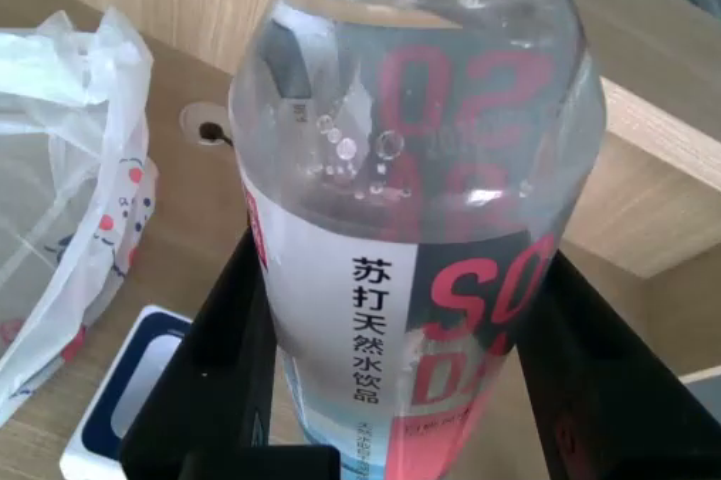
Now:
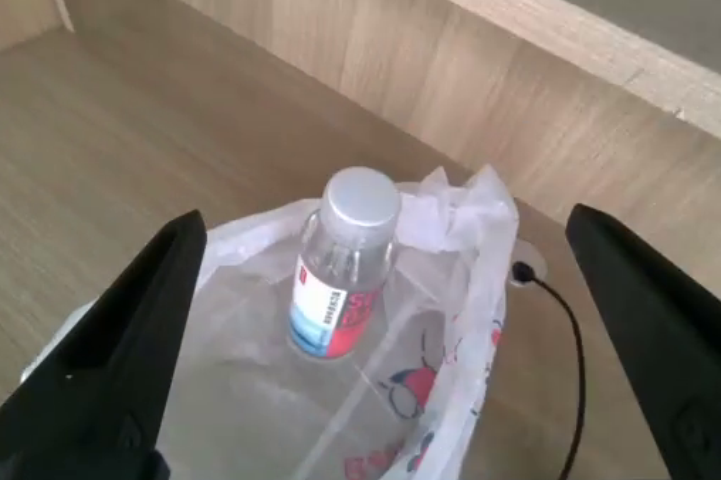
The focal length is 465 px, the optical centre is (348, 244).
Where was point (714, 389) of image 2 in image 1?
on the gripper
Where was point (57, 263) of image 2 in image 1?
out of view
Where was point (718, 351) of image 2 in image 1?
on the gripper
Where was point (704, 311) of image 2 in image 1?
on the gripper
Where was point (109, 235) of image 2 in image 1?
out of view
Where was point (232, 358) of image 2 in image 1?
out of view
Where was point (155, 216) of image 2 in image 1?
out of view
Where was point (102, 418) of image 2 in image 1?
on the gripper
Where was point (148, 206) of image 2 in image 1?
out of view
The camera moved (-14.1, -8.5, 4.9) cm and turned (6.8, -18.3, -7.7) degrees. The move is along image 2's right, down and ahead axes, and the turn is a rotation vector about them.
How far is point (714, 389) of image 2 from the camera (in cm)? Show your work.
In image 1: it moves with the camera, so can't triangulate
Estimated depth ≈ 7.3 cm
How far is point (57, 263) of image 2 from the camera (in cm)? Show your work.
In image 1: out of view, so can't triangulate
Estimated depth ≈ 32.9 cm
